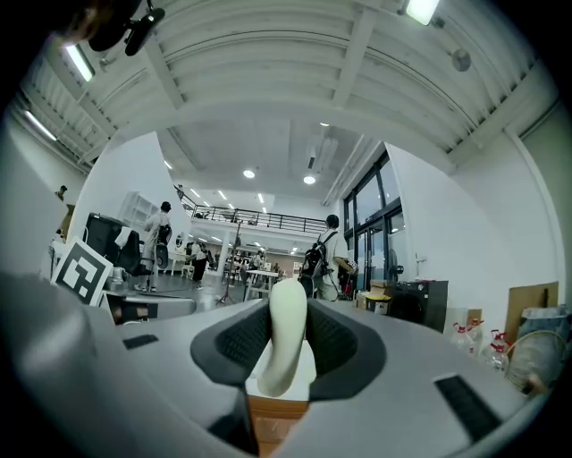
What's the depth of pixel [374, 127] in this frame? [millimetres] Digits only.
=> 1116
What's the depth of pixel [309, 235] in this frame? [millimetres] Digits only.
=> 6612
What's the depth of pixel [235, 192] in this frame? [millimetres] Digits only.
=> 6968
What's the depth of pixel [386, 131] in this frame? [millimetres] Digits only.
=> 1106
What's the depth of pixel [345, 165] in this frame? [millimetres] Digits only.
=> 4579
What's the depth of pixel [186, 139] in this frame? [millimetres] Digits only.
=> 4562
